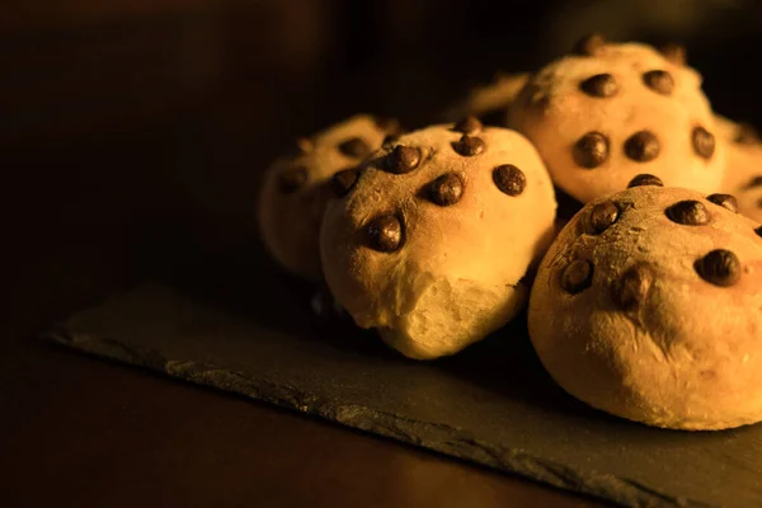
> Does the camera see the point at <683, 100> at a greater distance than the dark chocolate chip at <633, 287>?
yep
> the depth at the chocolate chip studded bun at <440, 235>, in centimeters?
38.4 centimeters
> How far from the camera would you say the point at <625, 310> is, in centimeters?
35.8 centimeters
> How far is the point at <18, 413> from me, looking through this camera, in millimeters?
390 millimeters
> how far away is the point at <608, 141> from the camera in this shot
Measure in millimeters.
406 millimeters
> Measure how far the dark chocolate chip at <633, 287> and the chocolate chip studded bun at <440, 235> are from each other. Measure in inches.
2.2 inches
